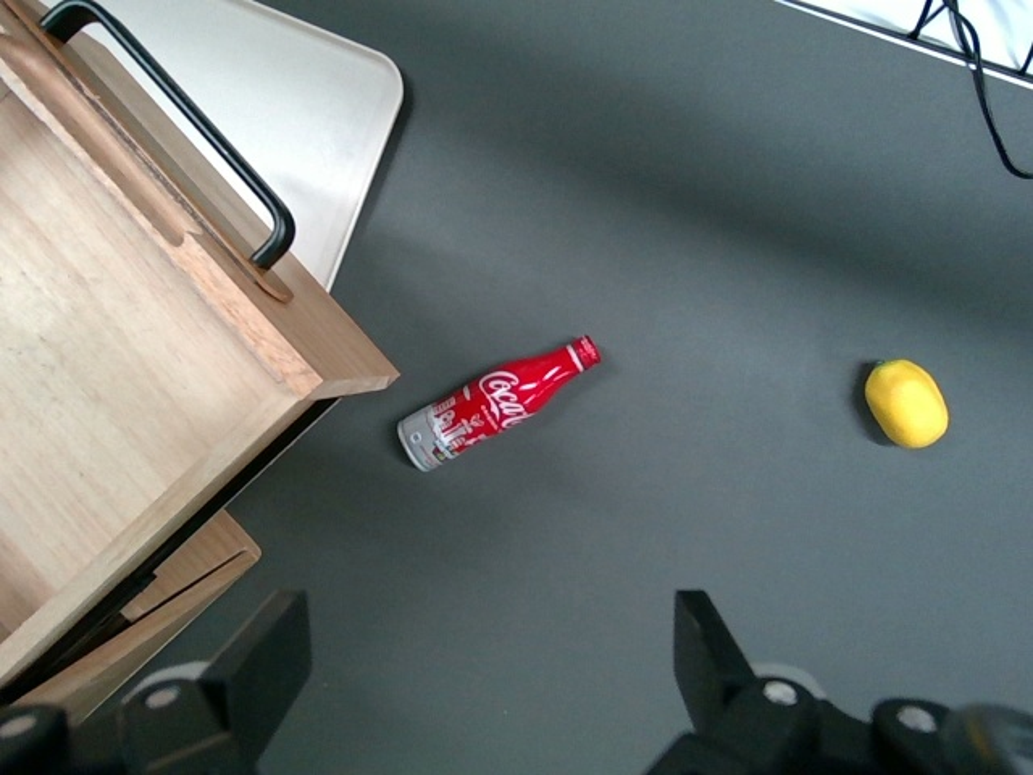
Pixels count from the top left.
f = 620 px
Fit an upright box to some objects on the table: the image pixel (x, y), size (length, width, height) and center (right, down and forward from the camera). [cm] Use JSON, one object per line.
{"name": "yellow lemon", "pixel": [904, 399], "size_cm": [7.8, 5.5, 3.8], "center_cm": [34.0, 1.4, 54.3]}
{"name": "red coca-cola bottle", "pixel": [510, 394], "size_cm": [18.8, 4.9, 4.7], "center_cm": [-1.4, 0.9, 55.9]}

